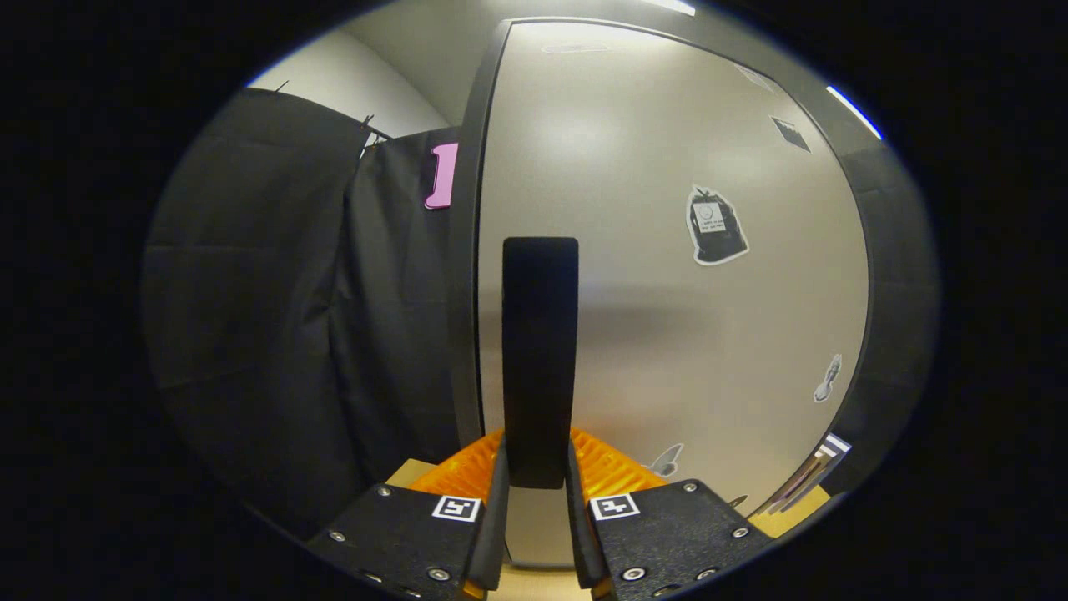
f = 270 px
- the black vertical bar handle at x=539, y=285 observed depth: 9.7 centimetres
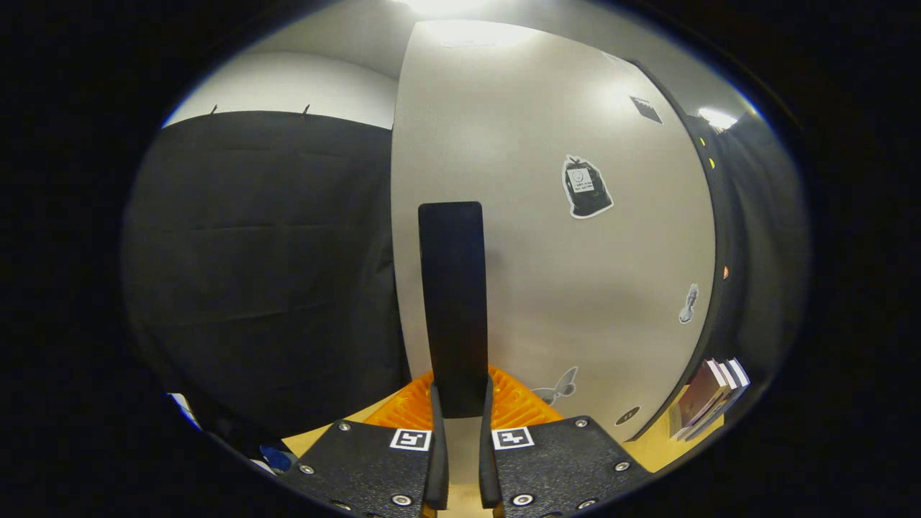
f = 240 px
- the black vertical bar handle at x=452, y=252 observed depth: 11.2 centimetres
